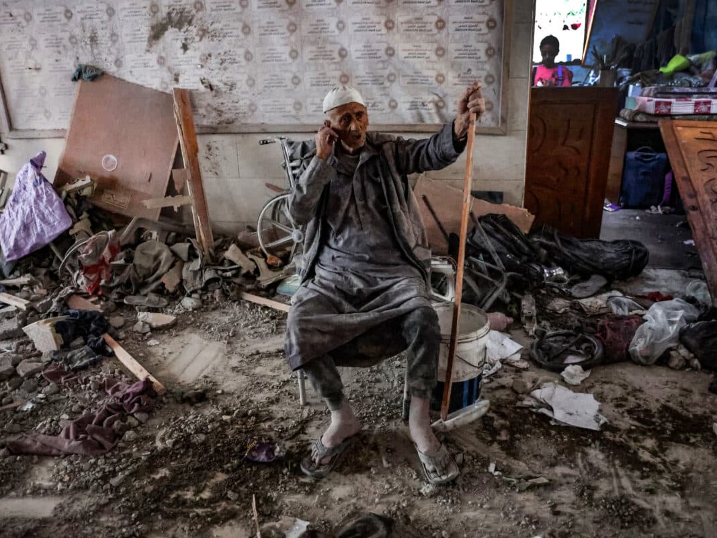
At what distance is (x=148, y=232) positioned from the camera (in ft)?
16.4

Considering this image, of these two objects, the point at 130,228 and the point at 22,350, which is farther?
the point at 130,228

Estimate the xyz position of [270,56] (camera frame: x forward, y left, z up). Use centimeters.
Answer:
(457, 75, 182)

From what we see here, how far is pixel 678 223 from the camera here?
6054 millimetres

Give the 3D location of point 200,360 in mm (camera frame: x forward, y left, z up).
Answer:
(3475, 1020, -594)

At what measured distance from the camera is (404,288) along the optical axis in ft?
8.25

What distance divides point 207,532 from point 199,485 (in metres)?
0.27

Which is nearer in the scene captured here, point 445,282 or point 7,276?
point 445,282

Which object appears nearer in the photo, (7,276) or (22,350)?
(22,350)

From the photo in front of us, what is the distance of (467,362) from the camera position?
99.5 inches

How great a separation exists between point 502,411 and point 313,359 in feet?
3.61

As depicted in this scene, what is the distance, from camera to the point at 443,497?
7.23ft

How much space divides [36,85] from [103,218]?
1.42 meters

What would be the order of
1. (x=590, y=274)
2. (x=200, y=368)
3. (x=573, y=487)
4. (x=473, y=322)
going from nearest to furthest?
(x=573, y=487) < (x=473, y=322) < (x=200, y=368) < (x=590, y=274)

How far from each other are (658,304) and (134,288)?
3.99 metres

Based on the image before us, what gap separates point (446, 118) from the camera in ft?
14.5

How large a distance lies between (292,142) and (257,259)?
1066 millimetres

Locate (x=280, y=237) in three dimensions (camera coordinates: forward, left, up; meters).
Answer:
(4.92, 0.72, 0.29)

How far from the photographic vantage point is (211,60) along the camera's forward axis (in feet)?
15.4

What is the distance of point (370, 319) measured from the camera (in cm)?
235

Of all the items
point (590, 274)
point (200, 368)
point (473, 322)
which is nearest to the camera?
point (473, 322)

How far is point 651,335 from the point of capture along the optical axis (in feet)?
10.5

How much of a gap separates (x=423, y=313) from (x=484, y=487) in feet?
2.57
